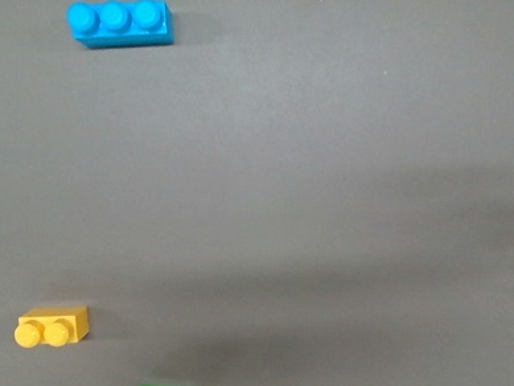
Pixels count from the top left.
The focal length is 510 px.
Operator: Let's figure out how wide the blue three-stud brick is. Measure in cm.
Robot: 4.1
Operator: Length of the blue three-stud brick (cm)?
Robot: 9.6
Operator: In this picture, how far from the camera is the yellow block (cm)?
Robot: 54.7
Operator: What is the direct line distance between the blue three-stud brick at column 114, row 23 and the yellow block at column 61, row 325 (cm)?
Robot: 31.5
